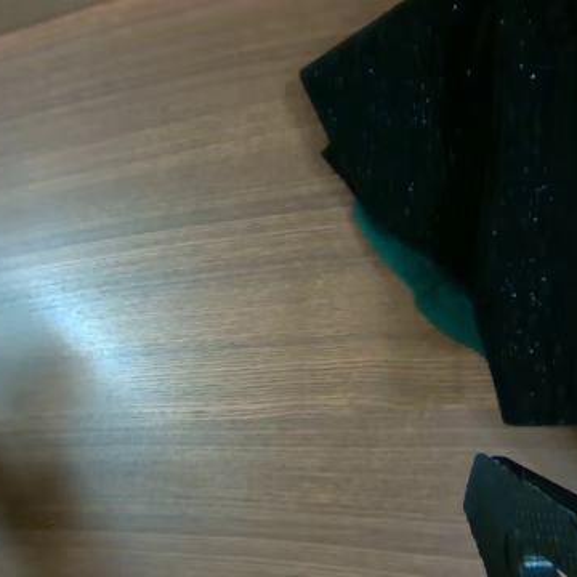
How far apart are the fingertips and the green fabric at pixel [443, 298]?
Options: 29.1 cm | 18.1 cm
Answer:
29.1 cm
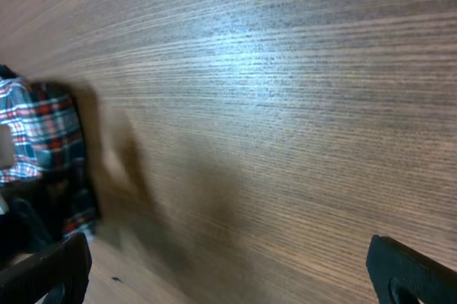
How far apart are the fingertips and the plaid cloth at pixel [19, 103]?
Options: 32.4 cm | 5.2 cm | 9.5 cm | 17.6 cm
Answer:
32.4 cm
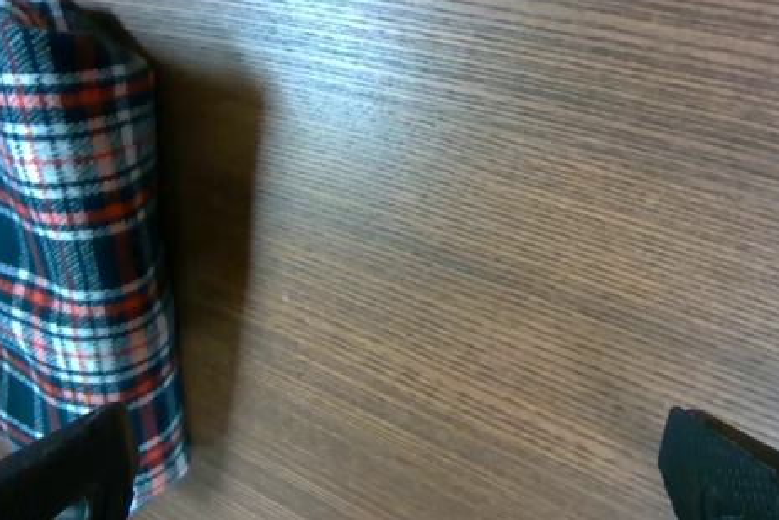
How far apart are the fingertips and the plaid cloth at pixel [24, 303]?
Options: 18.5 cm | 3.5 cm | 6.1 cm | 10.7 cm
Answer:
18.5 cm
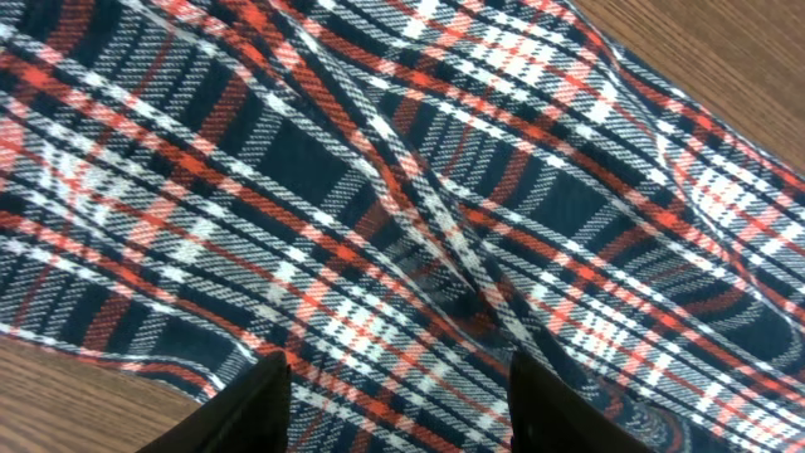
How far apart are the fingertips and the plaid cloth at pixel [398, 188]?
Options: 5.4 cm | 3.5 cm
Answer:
5.4 cm
